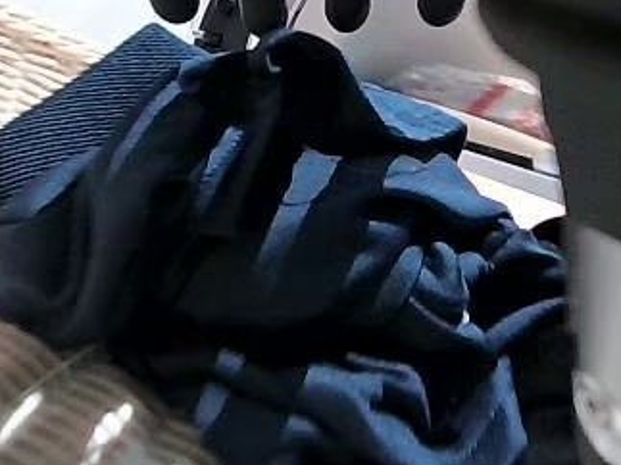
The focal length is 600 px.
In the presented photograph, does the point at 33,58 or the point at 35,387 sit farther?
the point at 33,58

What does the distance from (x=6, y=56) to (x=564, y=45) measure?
250 millimetres

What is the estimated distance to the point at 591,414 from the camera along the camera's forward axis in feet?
0.286

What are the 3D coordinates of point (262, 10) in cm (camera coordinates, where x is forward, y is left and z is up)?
(16.1, 1.3, 6.2)

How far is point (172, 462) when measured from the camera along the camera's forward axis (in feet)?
0.423

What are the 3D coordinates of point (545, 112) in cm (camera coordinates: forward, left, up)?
(7.0, -2.7, 1.4)

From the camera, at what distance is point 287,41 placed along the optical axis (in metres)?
0.150

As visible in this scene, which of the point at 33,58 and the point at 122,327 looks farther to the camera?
the point at 33,58

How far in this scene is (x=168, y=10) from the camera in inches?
5.94

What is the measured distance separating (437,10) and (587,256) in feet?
0.341

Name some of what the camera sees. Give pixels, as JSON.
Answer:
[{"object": "crumpled dark blue garment", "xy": [281, 268]}]

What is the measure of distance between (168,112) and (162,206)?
2.2cm

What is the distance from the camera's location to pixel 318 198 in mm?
147

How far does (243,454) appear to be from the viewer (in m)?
0.129

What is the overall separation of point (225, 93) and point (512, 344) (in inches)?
3.73

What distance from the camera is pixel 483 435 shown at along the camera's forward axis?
0.462ft

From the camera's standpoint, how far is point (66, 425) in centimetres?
12.4
